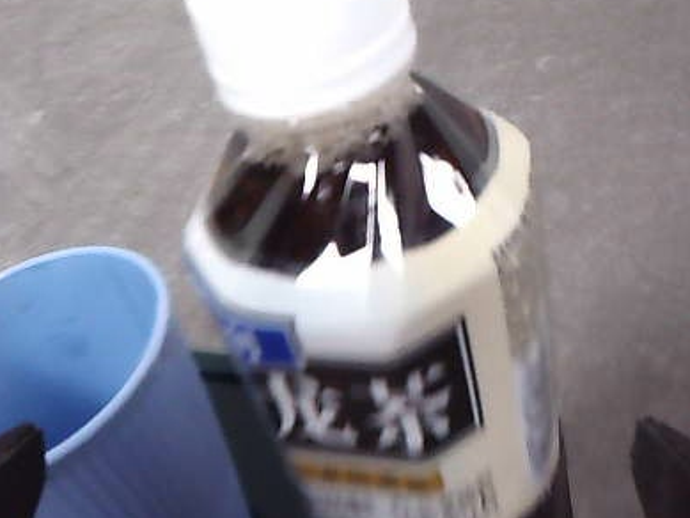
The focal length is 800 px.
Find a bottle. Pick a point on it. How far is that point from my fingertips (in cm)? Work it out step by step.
Where the fingertips would meet: at (343, 446), depth ≈ 12.3 cm
Bottle: at (364, 252), depth ≈ 10.7 cm
Ahead = object depth - fingertip depth = 10.7 - 12.3 = -1.6 cm
Right of the fingertips ≈ 0.3 cm
Down from the fingertips ≈ -3.0 cm
Distance = √(ahead² + right² + down²) = √((-1.6)² + 0.3² + (-3.0)²) = 3.4 cm
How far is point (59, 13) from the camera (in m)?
0.684
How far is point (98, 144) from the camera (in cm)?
50.8
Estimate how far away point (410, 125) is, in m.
0.108
